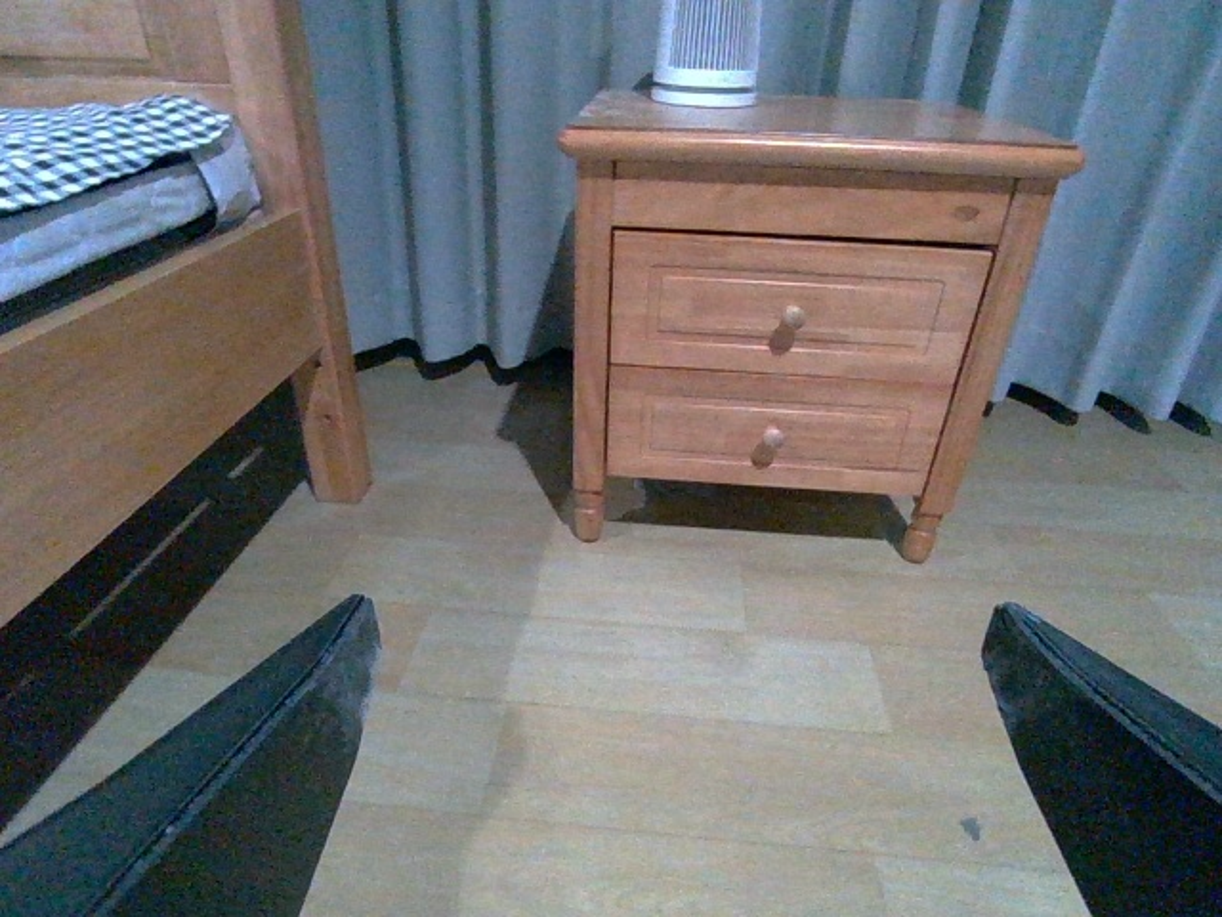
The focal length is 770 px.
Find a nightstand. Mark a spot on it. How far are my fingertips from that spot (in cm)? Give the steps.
Where the fingertips would meet: pixel (677, 630), depth ≈ 10.2 cm
Nightstand: pixel (804, 268), depth ≈ 74.7 cm
Ahead = object depth - fingertip depth = 74.7 - 10.2 = 64.5 cm
Right of the fingertips ≈ 18.2 cm
Down from the fingertips ≈ -21.9 cm
Distance = √(ahead² + right² + down²) = √(64.5² + 18.2² + (-21.9)²) = 70.5 cm
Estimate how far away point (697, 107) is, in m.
0.789
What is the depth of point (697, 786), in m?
0.658
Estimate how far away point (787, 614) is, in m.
0.856
